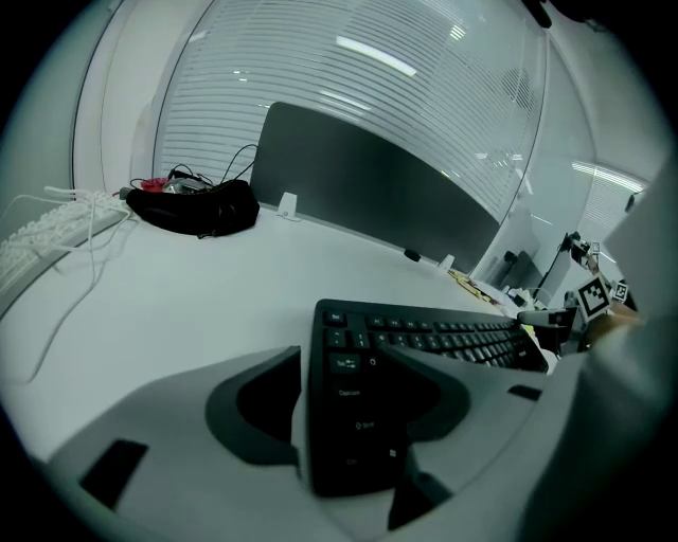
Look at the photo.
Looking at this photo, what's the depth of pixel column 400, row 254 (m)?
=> It's about 0.43 metres away.
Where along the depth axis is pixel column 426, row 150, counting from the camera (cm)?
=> Roughly 33 centimetres.
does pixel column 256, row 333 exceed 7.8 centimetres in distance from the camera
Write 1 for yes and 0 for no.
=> 1
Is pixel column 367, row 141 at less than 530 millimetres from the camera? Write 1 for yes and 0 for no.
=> 1
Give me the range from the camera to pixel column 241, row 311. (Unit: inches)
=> The camera is 5 inches from pixel column 241, row 311.
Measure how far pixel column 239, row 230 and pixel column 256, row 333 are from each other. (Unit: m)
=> 0.19 metres or so.
